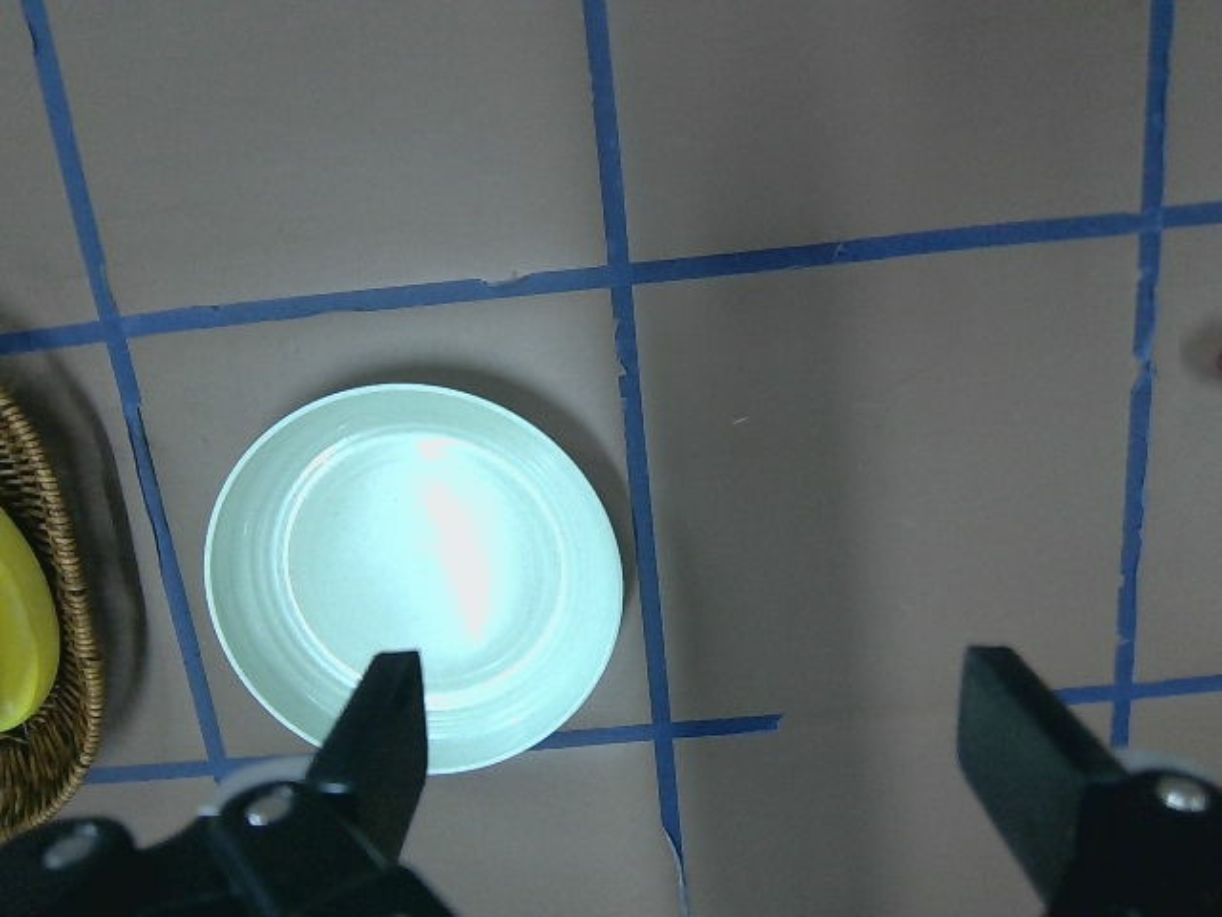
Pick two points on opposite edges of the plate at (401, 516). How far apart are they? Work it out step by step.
Actual span ≈ 19.6 cm
Edge pixels: (211, 524), (617, 624)
Span in pixels = √((617 - 211)² + (624 - 524)²) = 418 px
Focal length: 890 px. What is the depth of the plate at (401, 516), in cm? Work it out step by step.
Depth = focal length × actual span / span in pixels = 890 × 19.6 / 418 = 41.7 cm
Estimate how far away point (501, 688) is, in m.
0.451
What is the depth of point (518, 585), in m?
0.440
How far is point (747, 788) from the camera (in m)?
0.477
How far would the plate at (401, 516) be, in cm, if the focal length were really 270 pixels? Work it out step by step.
Depth = focal length × actual span / span in pixels = 270 × 19.6 / 418 = 12.7 cm
